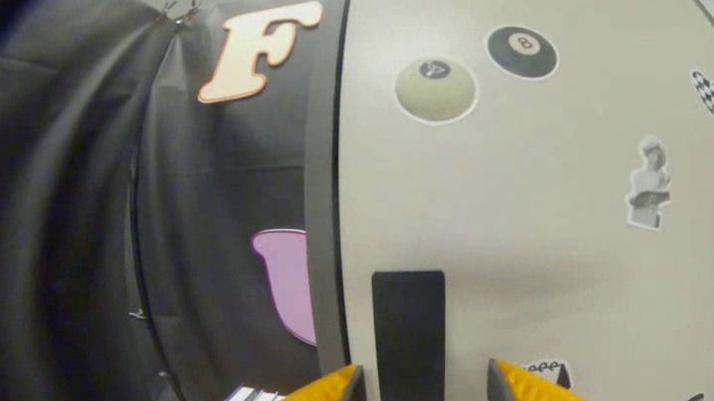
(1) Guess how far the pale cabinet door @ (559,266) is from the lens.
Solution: It's about 12.3 centimetres away.
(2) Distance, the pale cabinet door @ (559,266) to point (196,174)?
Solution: They're about 71.4 centimetres apart.
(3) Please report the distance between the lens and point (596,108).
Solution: It's roughly 12.7 centimetres from the lens.
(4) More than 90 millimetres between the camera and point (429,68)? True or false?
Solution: True
